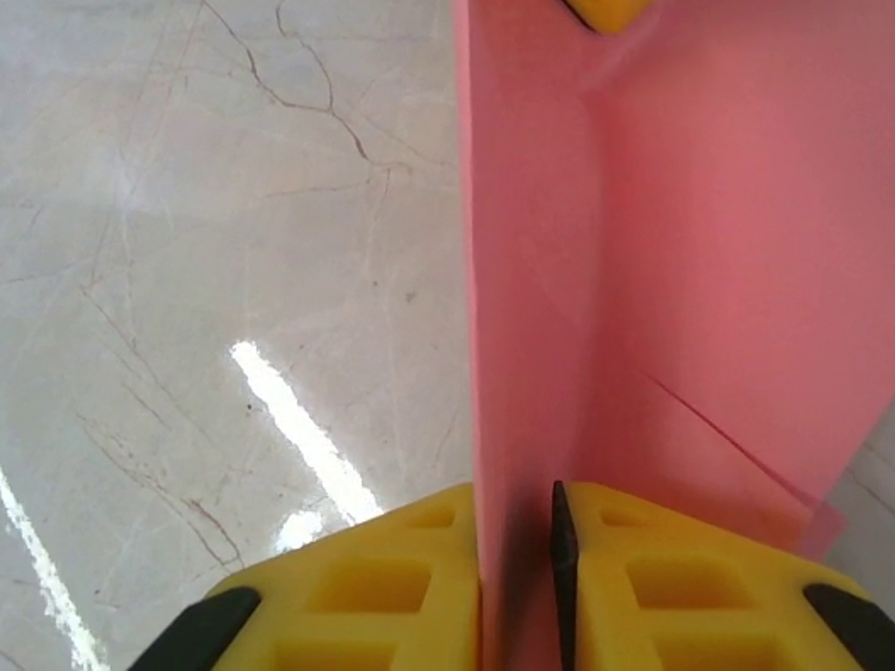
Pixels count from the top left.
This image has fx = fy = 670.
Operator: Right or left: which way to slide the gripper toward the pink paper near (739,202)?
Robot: right
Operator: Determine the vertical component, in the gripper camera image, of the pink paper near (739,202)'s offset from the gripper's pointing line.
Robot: up by 3.7cm
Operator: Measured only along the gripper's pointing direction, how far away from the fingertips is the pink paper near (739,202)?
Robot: 2.7cm
